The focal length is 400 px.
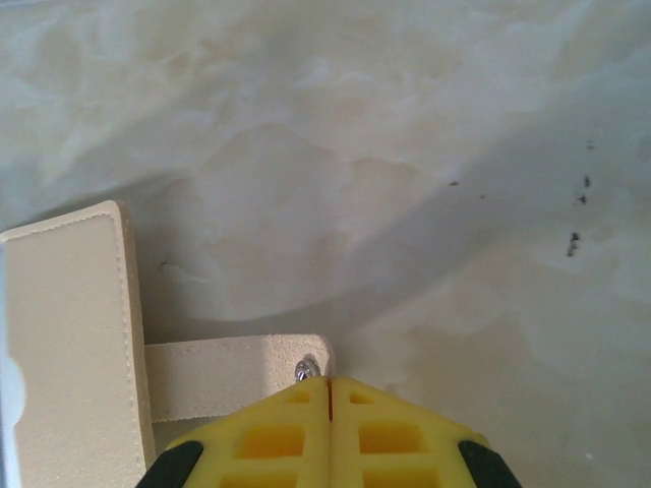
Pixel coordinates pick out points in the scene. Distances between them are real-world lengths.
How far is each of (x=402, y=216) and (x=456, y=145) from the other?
24 millimetres

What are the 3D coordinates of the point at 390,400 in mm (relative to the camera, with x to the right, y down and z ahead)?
(13, 30, 78)

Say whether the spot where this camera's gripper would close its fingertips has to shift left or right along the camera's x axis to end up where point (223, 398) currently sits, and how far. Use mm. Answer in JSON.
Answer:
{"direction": "left", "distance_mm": 31}

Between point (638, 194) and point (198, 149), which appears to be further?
point (198, 149)

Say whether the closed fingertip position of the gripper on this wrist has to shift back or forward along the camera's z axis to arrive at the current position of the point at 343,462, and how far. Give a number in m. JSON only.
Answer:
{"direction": "back", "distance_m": 0.035}

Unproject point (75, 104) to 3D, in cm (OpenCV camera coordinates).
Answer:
(-8.7, -5.0, 13.7)

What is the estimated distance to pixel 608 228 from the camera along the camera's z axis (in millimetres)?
99

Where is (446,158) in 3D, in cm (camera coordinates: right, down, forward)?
(3.3, -2.4, 10.8)

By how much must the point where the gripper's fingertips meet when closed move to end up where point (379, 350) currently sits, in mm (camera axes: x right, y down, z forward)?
(14, -7, 18)

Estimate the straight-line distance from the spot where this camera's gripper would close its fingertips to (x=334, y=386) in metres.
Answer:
0.011

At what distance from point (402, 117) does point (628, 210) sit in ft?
0.201

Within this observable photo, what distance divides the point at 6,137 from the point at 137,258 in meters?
0.072

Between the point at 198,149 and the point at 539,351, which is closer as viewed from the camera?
the point at 539,351

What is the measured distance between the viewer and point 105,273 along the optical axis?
0.112 meters

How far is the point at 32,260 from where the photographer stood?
0.122m

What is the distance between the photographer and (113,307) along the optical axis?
11.1 cm

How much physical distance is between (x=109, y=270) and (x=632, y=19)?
151 millimetres

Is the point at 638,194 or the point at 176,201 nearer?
the point at 638,194

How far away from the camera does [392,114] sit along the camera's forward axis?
112 millimetres

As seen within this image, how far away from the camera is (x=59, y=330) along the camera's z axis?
0.118 meters

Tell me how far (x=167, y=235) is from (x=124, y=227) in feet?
0.057

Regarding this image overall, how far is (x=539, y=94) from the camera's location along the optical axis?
103 millimetres

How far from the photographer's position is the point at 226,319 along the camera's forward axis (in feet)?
0.403

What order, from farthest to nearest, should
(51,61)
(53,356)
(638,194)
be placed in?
(51,61) > (53,356) > (638,194)

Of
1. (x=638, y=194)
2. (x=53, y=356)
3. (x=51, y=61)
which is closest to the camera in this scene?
(x=638, y=194)

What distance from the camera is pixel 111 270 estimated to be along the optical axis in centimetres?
11.1

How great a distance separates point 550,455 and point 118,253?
0.127 metres
